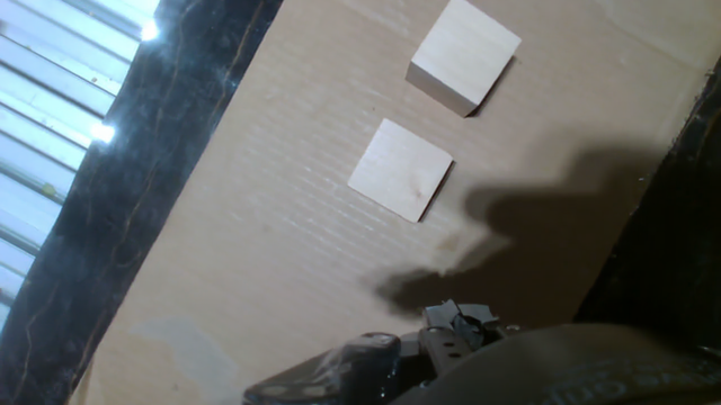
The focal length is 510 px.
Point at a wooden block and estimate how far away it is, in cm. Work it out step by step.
Location: (469, 45)
Edges: (428, 35), (495, 79)
Size in the image = √((495 − 428)² + (79 − 35)²) = 80 px
Real size ≈ 4.9 cm
Depth = focal length × real size ÷ size in the image = 510 × 4.9 ÷ 80 = 31.2 cm
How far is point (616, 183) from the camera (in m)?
0.363
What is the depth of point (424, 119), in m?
0.367
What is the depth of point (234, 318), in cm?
37.4
